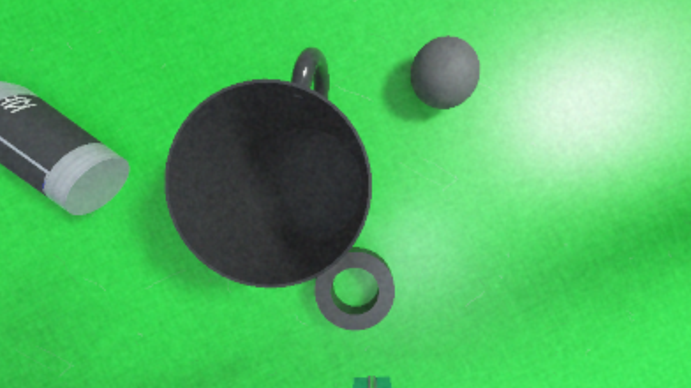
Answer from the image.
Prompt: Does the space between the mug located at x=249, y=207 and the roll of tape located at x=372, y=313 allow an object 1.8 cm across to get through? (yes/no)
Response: No.

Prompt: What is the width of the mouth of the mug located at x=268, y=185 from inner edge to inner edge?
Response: Approximately 8.8 cm.

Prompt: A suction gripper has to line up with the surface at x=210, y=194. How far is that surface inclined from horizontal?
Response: Approximately 87°.

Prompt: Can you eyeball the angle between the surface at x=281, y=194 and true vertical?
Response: Approximately 90°.

